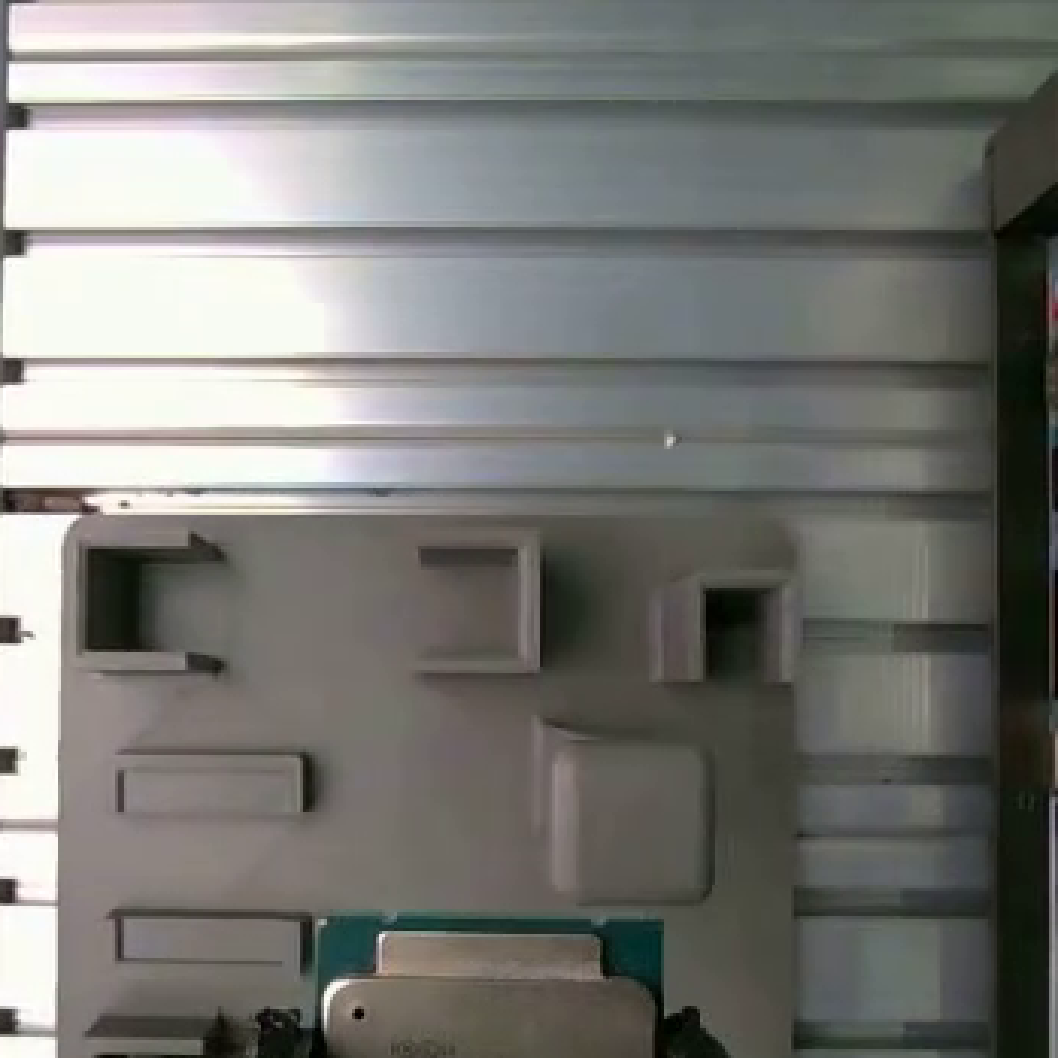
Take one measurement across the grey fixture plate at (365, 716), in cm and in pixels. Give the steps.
Real size ≈ 21.7 cm
Edge pixels: (61, 854), (794, 845)
Size in the image = √((794 − 61)² + (854 − 845)²) = 733 px
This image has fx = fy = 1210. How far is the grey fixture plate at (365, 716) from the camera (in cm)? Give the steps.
Depth = focal length × real size ÷ size in the image = 1210 × 21.7 ÷ 733 = 35.8 cm
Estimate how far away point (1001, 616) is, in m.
0.34
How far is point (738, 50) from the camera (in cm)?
36.1
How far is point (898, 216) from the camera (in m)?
0.36
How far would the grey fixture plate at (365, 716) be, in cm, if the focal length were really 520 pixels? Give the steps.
Depth = focal length × real size ÷ size in the image = 520 × 21.7 ÷ 733 = 15.4 cm
